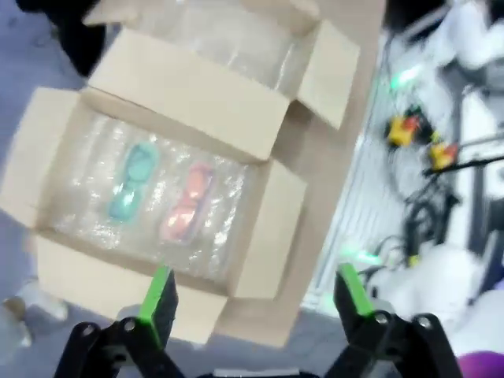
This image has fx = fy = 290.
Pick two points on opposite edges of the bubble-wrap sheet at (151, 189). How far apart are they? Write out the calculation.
Physical size ≈ 23.2 cm
Endpoints: (132, 255), (167, 139)
Apparent size = sqrt((167 - 132)^2 + (255 - 139)^2) = 121 px
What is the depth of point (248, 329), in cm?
56.3
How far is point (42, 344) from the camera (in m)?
1.08
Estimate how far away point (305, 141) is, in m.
0.62
